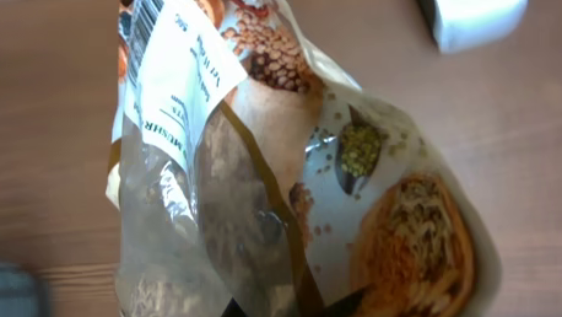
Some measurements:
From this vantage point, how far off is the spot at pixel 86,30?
The spot at pixel 86,30 lies at roughly 0.546 m from the camera.

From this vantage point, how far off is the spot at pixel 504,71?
The spot at pixel 504,71 lies at roughly 0.443 m from the camera.

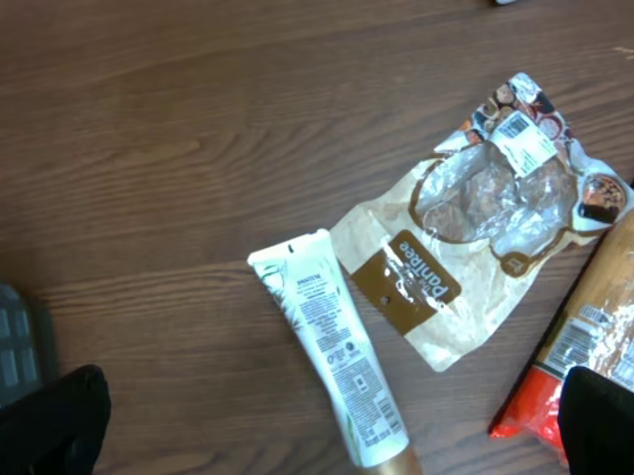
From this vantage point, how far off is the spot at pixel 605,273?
The spot at pixel 605,273 lies at roughly 0.339 m from the camera.

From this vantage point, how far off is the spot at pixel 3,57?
The spot at pixel 3,57 lies at roughly 0.453 m from the camera.

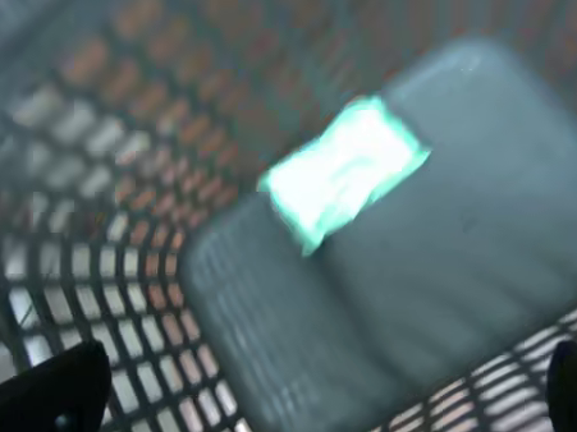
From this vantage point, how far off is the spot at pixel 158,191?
The spot at pixel 158,191 lies at roughly 0.333 m from the camera.

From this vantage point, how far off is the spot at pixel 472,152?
The spot at pixel 472,152 lies at roughly 0.350 m from the camera.

